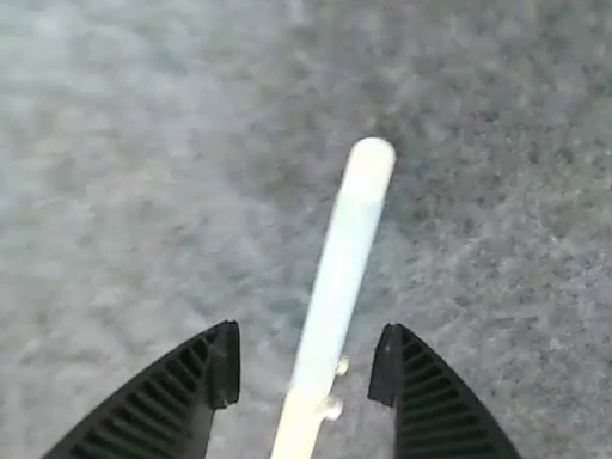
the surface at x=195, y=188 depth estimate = 15 centimetres.
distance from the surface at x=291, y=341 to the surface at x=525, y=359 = 7 centimetres.
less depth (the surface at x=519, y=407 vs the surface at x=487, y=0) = The surface at x=487, y=0.
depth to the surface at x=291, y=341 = 16 centimetres.
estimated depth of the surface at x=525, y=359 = 16 centimetres.
